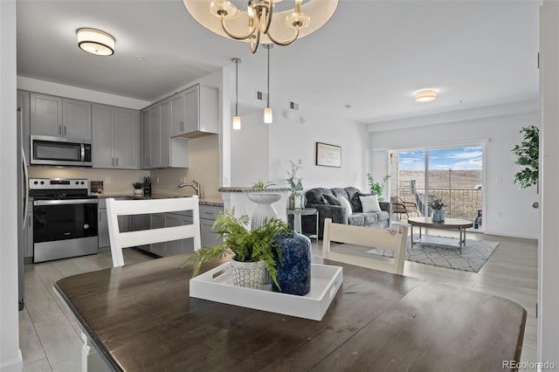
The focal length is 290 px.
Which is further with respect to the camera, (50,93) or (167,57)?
(50,93)

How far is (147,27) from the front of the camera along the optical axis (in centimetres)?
286

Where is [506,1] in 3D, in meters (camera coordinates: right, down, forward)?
(1.95, -1.59, 2.52)

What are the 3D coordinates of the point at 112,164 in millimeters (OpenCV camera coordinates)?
(-2765, -354, 4848)

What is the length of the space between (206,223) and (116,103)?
122 inches

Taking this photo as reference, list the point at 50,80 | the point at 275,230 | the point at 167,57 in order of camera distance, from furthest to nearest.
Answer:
the point at 50,80
the point at 167,57
the point at 275,230

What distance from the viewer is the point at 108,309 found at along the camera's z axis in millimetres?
827

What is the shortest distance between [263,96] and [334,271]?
14.2 feet

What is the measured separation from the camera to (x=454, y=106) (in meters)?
5.96

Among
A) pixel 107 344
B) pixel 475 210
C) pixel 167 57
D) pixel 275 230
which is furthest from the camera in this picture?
pixel 475 210

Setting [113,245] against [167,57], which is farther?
[167,57]

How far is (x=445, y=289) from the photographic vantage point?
101 cm

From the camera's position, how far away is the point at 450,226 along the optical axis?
4406 millimetres

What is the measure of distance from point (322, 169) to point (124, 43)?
4302mm

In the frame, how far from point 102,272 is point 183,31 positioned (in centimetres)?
262

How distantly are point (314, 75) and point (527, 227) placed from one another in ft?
16.7

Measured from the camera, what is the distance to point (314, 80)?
449 cm

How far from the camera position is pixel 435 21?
2824 mm

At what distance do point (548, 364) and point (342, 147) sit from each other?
253 inches

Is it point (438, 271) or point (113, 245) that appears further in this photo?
point (438, 271)

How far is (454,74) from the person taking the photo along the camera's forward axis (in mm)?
4238

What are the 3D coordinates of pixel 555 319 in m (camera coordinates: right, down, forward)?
(0.68, 0.33, 0.72)

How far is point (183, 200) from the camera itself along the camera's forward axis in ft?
5.63
